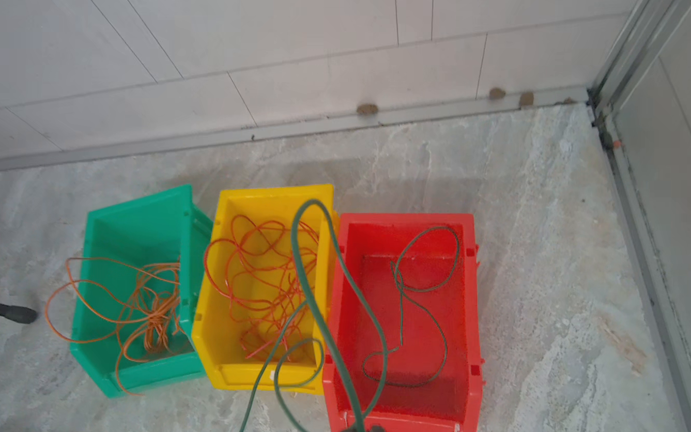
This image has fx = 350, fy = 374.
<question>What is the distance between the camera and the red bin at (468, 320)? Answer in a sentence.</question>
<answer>Relative to the camera, the red bin at (468, 320) sits at a depth of 269 mm.</answer>
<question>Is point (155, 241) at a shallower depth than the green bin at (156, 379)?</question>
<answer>no</answer>
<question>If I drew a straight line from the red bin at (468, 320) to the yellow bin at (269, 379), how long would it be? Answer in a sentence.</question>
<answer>The red bin at (468, 320) and the yellow bin at (269, 379) sit about 192 mm from each other.</answer>
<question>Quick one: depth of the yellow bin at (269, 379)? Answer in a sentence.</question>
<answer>The range from the camera to the yellow bin at (269, 379) is 323 mm.</answer>
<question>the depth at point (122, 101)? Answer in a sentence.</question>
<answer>Point (122, 101) appears at a camera distance of 496 mm.</answer>
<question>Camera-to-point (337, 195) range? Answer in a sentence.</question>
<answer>In this image, the depth of point (337, 195) is roughly 435 mm.</answer>
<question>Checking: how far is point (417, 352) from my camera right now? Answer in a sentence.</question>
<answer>Point (417, 352) has a depth from the camera of 336 mm.</answer>
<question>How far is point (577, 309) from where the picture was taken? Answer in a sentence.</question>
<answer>Point (577, 309) is at a depth of 323 mm.</answer>
